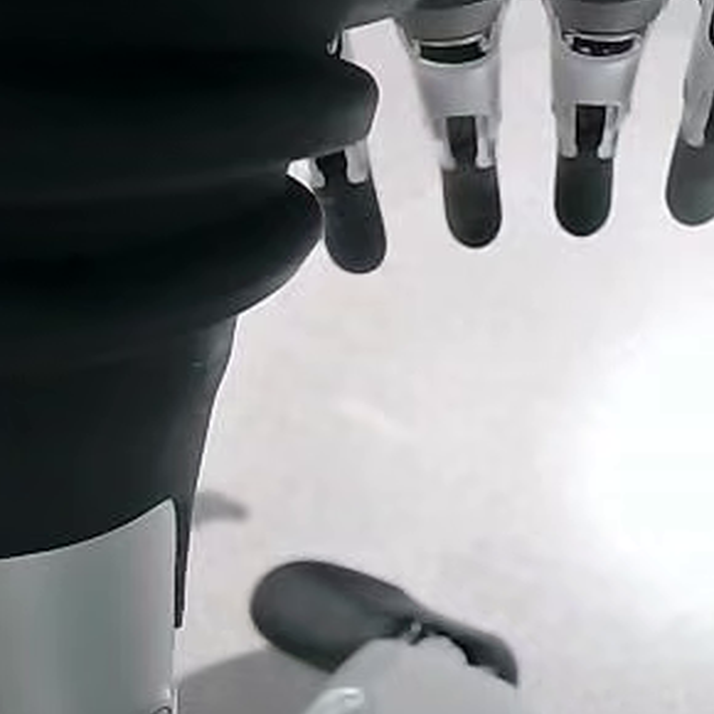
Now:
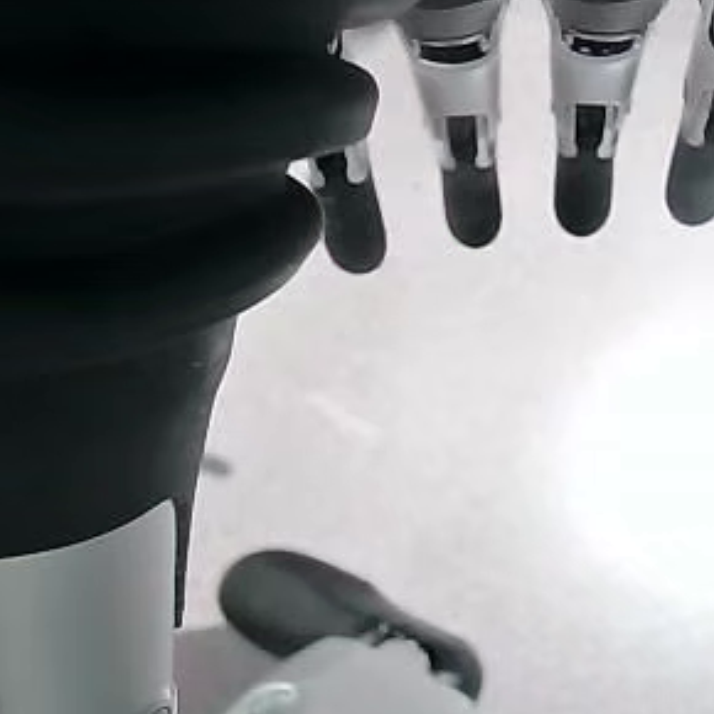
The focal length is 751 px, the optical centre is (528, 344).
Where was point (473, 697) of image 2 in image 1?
[515, 689]
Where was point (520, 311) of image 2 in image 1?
[528, 308]
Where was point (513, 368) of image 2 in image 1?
[525, 364]
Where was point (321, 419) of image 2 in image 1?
[340, 428]
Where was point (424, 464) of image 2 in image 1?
[444, 465]
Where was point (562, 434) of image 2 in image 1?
[578, 426]
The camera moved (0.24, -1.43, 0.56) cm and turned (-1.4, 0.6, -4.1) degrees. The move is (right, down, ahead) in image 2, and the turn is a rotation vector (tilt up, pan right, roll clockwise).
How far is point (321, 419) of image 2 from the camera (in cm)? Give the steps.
Match in image 1: (340, 428)
Lens distortion: small
Without the rotation = (340, 428) rotated by (1.4, -0.6, 4.1) degrees = (327, 396)
Disparity in y = 396 - 419 = -23 px
Pixels from centre = 396 - 344 = 52 px
Depth = (focal length * move down - pixels from centre * move ahead) / disparity = (751 * (-1.43) - 52 * 0.56) / (-23) = (-1073.93 - 29.12) / (-23) = -1103.05 / (-23) = 48.0 cm
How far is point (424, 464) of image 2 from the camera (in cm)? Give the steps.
Match in image 1: (444, 465)
Lens distortion: small
Without the rotation = (444, 465) rotated by (1.4, -0.6, 4.1) degrees = (429, 440)
Disparity in y = 440 - 464 = -24 px
Pixels from centre = 440 - 344 = 96 px
Depth = (focal length * move down - pixels from centre * move ahead) / disparity = (751 * (-1.43) - 96 * 0.56) / (-24) = (-1073.93 - 53.76) / (-24) = -1127.69 / (-24) = 47.0 cm
